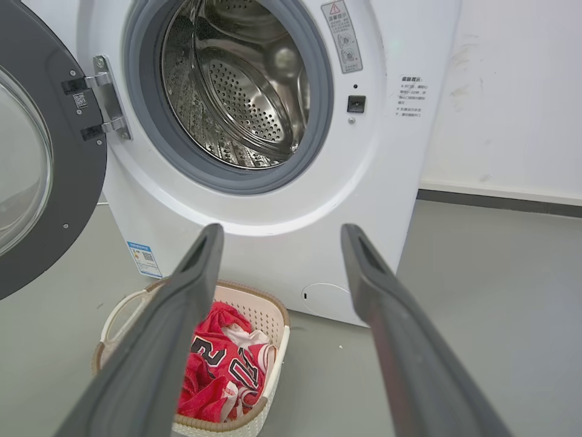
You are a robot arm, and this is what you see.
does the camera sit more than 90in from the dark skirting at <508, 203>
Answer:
No.
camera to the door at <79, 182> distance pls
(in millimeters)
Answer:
The camera is 471mm from the door at <79, 182>.
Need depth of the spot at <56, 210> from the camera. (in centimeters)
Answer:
It's about 45.4cm away.
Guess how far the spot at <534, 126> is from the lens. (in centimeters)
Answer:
Somewhere near 86.1cm.
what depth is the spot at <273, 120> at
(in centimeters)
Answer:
83.2cm.
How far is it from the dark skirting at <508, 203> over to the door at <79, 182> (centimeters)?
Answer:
Somewhere around 119.1cm.
